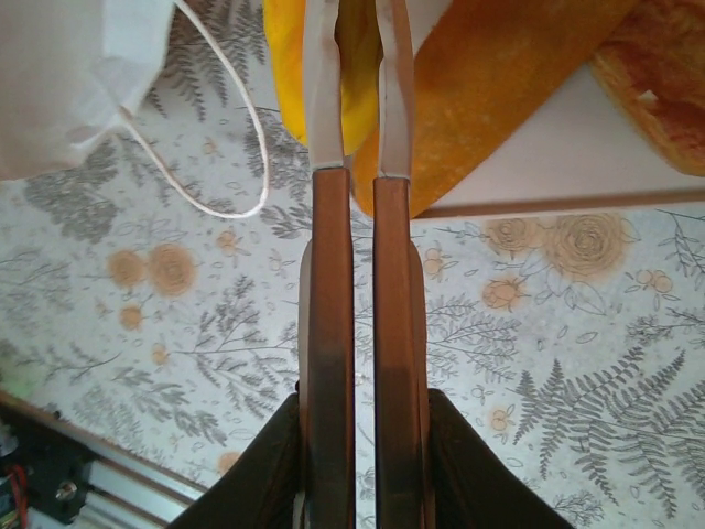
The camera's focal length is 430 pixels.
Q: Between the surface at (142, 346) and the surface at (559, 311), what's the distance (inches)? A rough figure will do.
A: 12 in
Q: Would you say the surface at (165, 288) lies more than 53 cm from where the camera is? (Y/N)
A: N
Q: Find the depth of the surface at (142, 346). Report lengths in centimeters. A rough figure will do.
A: 33 cm
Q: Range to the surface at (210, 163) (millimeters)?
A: 299 mm
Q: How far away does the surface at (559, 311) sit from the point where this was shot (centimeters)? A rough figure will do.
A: 25 cm
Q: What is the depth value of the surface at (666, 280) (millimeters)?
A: 237 mm
